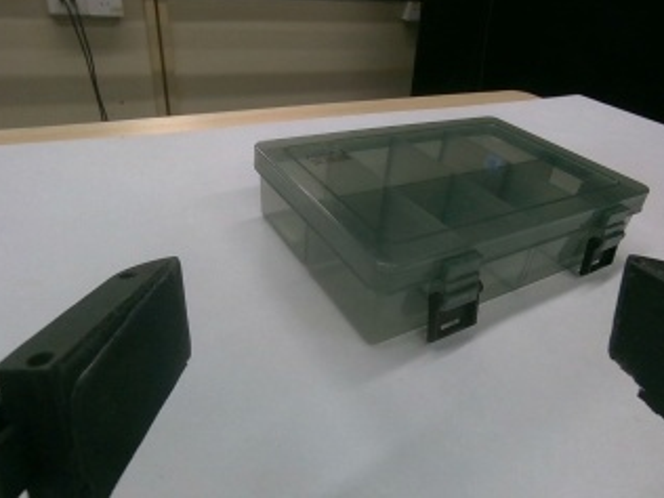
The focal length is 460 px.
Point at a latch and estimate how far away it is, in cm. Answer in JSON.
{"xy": [454, 299], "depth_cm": 19.8}
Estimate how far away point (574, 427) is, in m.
0.178
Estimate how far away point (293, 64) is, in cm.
156.7
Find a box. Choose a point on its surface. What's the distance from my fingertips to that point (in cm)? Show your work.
Where the fingertips would meet: pixel (390, 276), depth ≈ 11.4 cm
Box: pixel (532, 209), depth ≈ 23.1 cm
Forward = object depth − fingertip depth = 23.1 − 11.4 = 11.7 cm
Right of the fingertips ≈ 8.2 cm
Down from the fingertips ≈ -2.6 cm
Distance = √(forward² + right² + down²) = √(11.7² + 8.2² + (-2.6)²) = 14.5 cm
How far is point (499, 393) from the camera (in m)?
0.188
